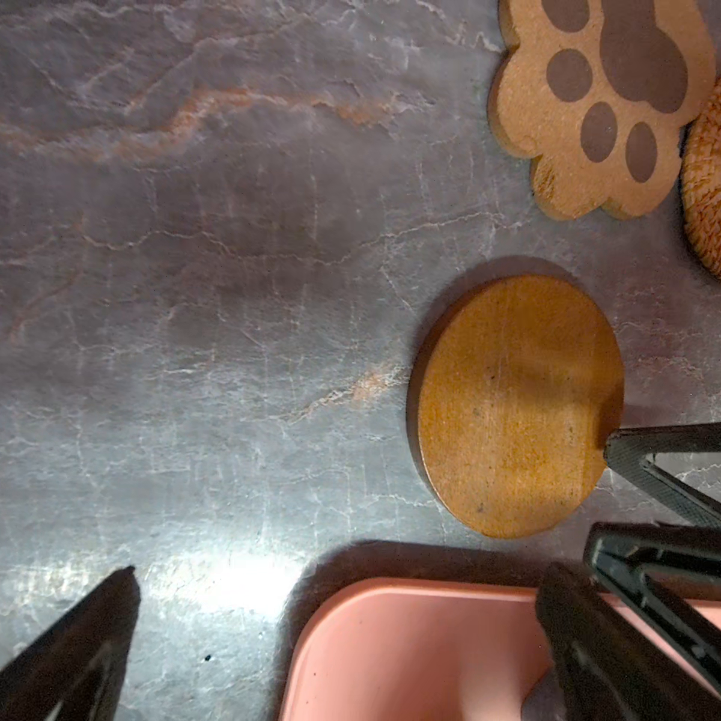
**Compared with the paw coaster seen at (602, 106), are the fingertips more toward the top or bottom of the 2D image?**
The fingertips are nearer the bottom of the 2D image than the paw coaster seen at (602, 106).

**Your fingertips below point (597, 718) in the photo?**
No.

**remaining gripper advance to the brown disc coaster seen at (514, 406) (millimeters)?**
Approx. 89 millimeters.

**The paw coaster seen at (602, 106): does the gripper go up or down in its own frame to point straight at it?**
You'd move up.

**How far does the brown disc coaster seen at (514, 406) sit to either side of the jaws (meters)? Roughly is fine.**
0.08 meters to the right, more or less.

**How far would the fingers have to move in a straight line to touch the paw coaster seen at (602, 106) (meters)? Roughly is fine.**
0.21 meters.

